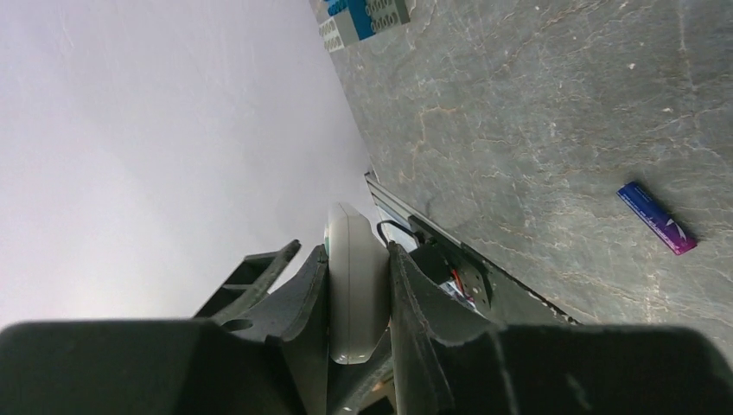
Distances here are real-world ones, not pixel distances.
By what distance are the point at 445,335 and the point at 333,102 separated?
27.74 inches

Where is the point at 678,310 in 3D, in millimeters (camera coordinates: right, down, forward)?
(184, 60, 217)

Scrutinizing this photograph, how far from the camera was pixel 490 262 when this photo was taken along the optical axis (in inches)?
16.89

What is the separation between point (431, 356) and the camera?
56 millimetres

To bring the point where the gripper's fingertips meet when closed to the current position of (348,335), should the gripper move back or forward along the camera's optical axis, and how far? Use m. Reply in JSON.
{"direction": "back", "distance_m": 0.030}

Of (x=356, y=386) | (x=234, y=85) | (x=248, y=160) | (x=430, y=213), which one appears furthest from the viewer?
(x=248, y=160)

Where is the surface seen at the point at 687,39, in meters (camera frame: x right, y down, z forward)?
(0.131, -0.069, 0.151)

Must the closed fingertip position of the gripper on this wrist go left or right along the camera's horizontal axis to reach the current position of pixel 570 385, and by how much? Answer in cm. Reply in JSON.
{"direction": "right", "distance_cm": 1.8}

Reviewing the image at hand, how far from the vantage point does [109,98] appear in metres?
0.599

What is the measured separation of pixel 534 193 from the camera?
11.44 inches

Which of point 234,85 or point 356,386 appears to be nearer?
point 356,386

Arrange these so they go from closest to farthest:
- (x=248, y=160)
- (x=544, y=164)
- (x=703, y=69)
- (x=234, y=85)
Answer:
(x=703, y=69)
(x=544, y=164)
(x=234, y=85)
(x=248, y=160)

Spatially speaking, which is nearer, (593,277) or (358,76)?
(593,277)

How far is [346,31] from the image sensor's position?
384 millimetres

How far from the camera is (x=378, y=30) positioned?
0.383 meters

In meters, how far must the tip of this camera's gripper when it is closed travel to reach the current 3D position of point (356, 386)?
0.111

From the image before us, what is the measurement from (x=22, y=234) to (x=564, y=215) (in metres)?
0.799

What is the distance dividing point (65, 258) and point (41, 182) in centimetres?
14.0

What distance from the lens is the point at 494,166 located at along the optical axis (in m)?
0.324

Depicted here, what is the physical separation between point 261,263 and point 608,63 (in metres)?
0.220

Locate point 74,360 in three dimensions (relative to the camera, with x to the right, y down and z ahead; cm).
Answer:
(-2.5, 1.3, 3.1)

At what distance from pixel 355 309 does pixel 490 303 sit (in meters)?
0.392

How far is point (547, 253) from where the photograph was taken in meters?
0.313

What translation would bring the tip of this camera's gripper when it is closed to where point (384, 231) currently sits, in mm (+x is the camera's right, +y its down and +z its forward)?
(45, 35, 691)

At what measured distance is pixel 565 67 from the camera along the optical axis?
0.688 feet

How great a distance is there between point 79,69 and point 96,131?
0.096 meters

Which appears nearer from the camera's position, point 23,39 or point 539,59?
point 539,59
